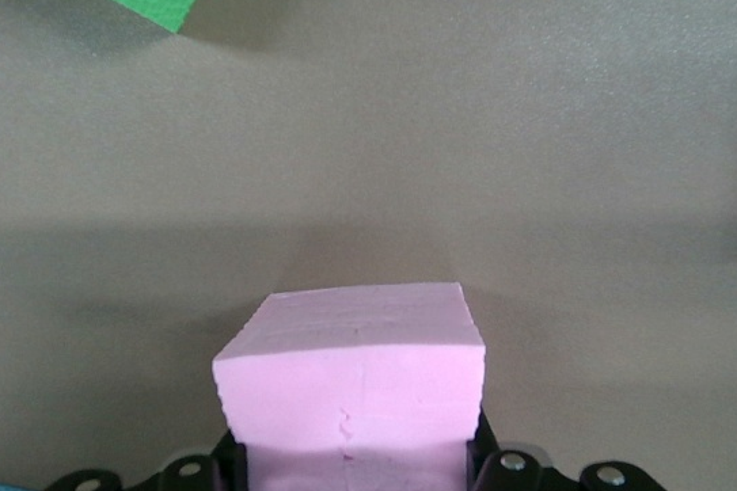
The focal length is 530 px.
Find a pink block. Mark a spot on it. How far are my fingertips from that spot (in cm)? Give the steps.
Where the fingertips would meet: pixel (364, 413), depth: about 16.4 cm
Pink block: pixel (349, 385), depth: about 12.0 cm
Ahead = object depth - fingertip depth = 12.0 - 16.4 = -4.4 cm
Right of the fingertips: about -0.1 cm
Down from the fingertips: about -2.2 cm
Total distance = sqrt(ahead^2 + right^2 + down^2) = sqrt((-4.4)^2 + (-0.1)^2 + (-2.2)^2) = 4.9 cm
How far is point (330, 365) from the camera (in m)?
0.119
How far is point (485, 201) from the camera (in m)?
0.174
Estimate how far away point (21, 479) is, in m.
0.189
